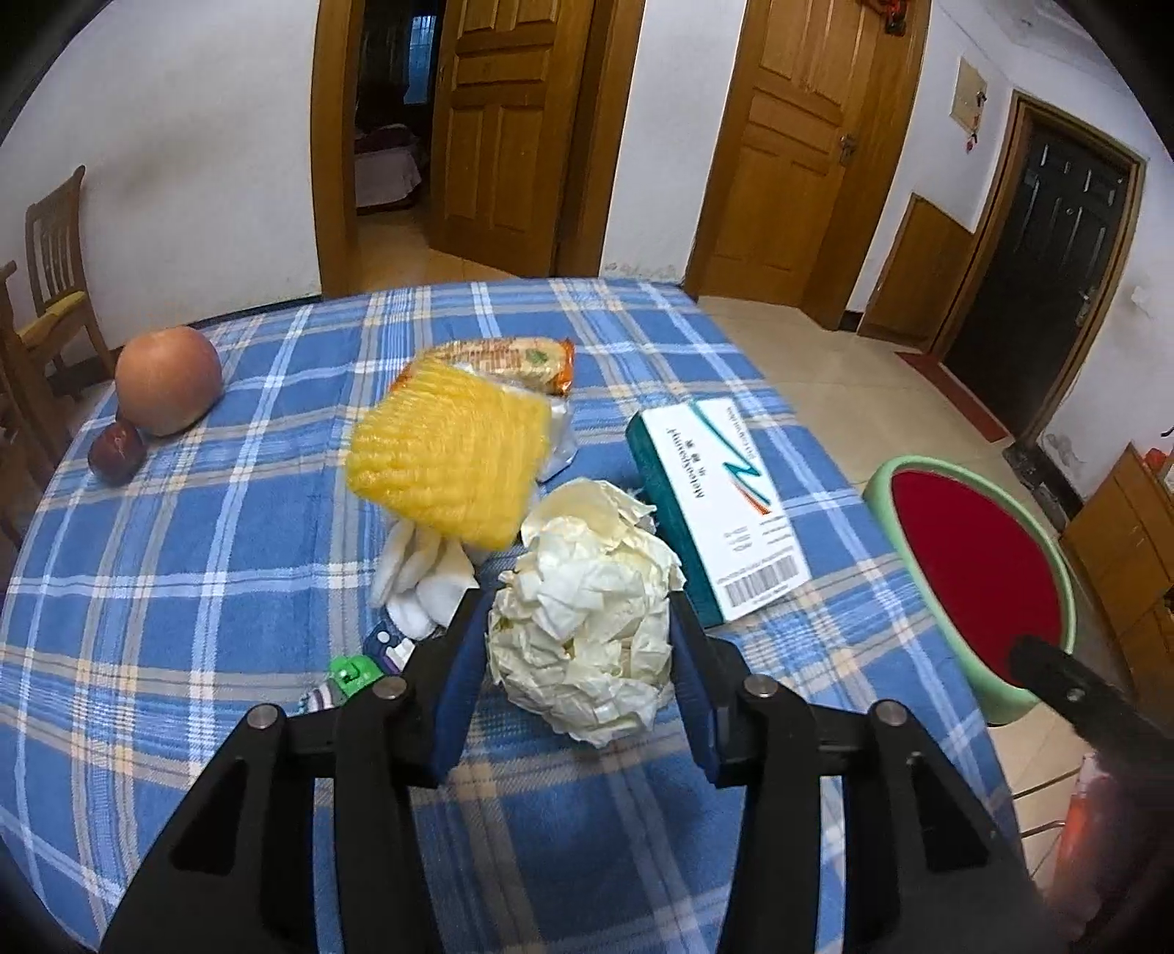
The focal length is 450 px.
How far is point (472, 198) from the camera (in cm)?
166.9
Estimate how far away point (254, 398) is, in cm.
22.5
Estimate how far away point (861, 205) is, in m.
1.51
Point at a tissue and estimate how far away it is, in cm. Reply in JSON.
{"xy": [577, 637], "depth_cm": 9.4}
